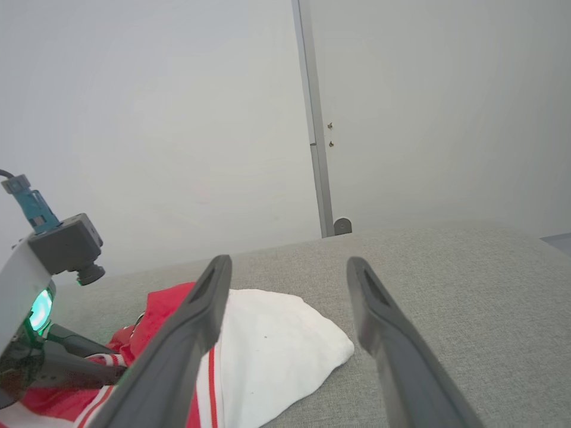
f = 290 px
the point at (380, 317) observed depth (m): 0.082
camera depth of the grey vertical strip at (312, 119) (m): 0.597
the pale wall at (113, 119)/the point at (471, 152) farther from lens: point at (471, 152)
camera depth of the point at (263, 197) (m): 0.626
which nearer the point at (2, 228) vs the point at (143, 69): point at (143, 69)
